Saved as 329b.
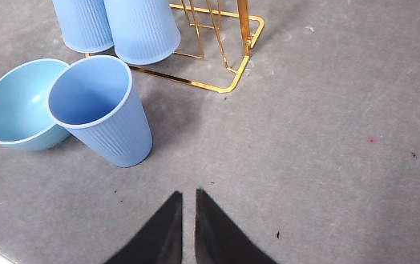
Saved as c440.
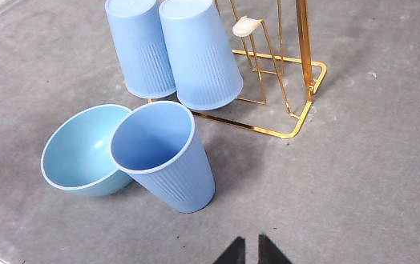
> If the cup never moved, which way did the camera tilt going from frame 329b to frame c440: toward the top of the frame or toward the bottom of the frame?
Toward the top of the frame.
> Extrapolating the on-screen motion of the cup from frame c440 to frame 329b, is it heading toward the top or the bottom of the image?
The top.
